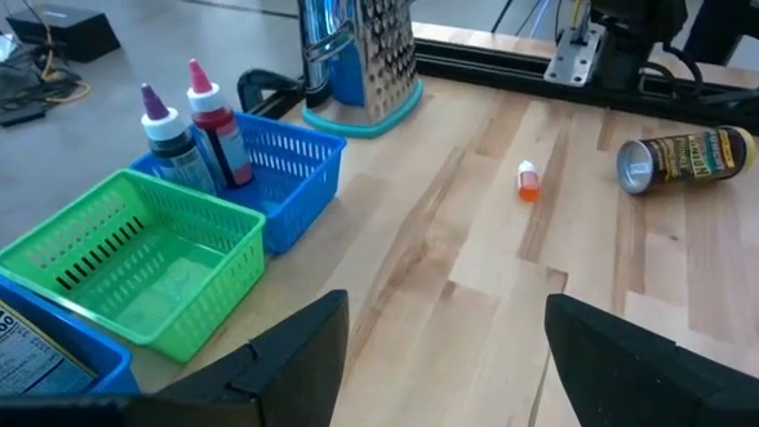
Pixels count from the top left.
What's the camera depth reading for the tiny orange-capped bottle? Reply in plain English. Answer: Depth: 0.391 meters.
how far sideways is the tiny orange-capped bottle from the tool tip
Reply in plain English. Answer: Around 0.099 meters right.
